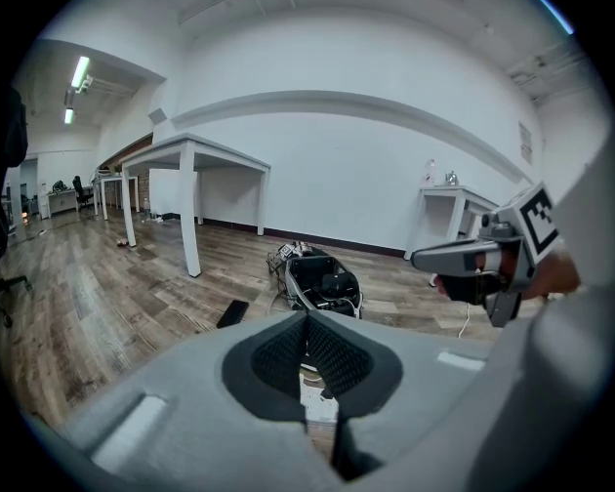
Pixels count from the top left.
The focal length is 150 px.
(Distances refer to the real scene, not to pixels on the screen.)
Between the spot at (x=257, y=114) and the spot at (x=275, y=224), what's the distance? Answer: 124 cm.
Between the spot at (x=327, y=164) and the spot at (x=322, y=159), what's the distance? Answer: 7 cm.
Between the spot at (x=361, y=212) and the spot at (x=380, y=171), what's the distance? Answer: 44 cm.
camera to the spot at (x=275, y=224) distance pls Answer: 158 cm.
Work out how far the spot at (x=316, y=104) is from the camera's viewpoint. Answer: 110 cm.
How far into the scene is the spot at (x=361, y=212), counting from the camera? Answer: 139 cm.
